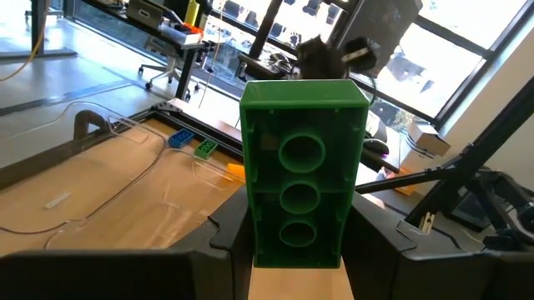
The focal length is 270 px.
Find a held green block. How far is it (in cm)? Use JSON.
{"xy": [303, 171], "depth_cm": 7.5}
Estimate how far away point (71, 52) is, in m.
2.809
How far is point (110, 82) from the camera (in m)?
2.658
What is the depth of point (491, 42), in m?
2.851
